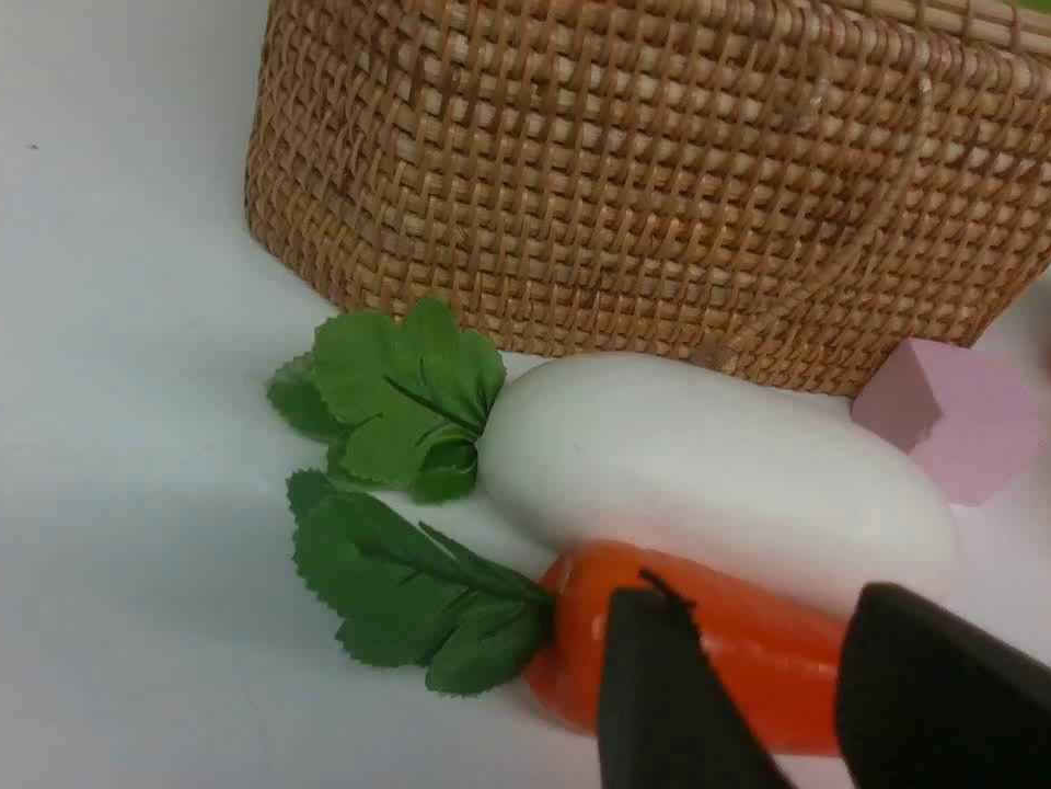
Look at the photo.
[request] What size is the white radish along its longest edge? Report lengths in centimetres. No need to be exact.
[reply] It's about 12 centimeters long.
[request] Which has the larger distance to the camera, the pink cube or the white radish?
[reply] the pink cube
